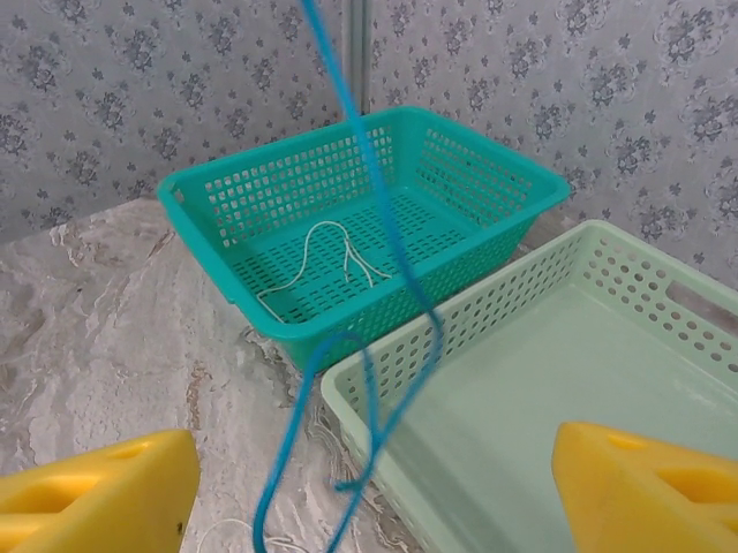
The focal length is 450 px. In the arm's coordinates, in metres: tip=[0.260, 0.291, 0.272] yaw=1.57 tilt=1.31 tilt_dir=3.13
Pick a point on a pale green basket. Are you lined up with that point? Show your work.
Pale green basket: at (601, 331)
Where the gripper would land if lowered straight down: below the picture
Offset right in the picture ≈ 0.239 m
Offset up in the picture ≈ 0.256 m
Picture right, in the arm's axes = (cos(yaw), sin(yaw)) = (cos(1.57), sin(1.57)) = (0.001, 1.000)
Picture up, in the arm's axes = (-sin(yaw), cos(yaw)) = (-1.000, 0.001)
Move = offset right · picture right + offset up · picture up = 0.239 · (0.001, 1.000) + 0.256 · (-1.000, 0.001) = (-0.256, 0.239) m
New position = tip + move = (0.260, 0.291) + (-0.256, 0.239) = (0.004, 0.530) m
Length of the move = √((-0.256)² + 0.239²) = 0.350 m
Lined up (within 0.02 m)? 0.350 ≥ 0.02, so no
